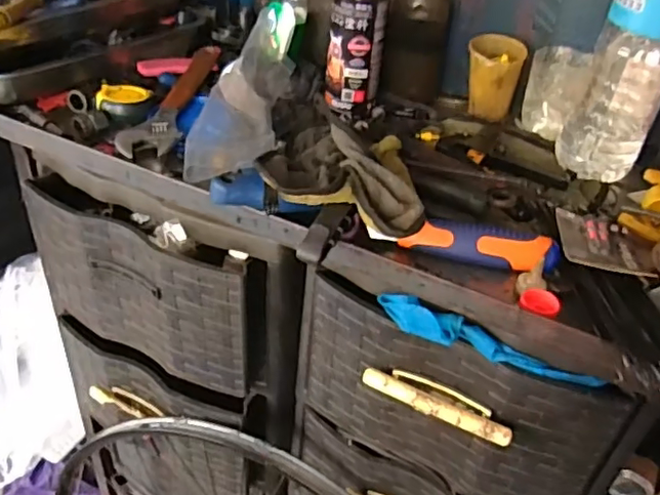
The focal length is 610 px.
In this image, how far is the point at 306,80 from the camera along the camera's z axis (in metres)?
0.786

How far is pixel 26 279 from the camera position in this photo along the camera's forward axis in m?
0.952

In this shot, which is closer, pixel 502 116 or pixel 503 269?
pixel 503 269

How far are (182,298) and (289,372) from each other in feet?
0.490

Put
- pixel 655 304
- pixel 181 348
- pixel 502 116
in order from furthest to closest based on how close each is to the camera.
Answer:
pixel 502 116
pixel 181 348
pixel 655 304

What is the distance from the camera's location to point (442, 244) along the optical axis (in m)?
0.533

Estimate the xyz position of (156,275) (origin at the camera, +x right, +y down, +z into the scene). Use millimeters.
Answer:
(-181, 29, 646)

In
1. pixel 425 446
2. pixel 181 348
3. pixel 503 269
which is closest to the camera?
pixel 503 269

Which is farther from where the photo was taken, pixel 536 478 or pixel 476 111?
pixel 476 111

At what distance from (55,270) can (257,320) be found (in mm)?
290

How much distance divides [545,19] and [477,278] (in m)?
0.411

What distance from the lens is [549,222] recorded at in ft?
1.946

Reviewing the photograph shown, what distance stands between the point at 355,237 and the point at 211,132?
0.584ft

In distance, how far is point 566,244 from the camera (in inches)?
21.36

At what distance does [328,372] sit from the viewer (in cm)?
64.2

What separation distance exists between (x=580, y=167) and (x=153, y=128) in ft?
1.581

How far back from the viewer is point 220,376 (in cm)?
69.1

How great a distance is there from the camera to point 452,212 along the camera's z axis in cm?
56.5

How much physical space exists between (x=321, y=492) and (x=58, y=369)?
573 millimetres

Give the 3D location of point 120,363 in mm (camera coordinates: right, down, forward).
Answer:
(-261, 145, 773)

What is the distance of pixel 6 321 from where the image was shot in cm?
96.2

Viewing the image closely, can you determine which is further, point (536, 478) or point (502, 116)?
point (502, 116)

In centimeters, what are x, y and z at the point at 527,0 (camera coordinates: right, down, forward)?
(24.5, -30.6, 75.6)
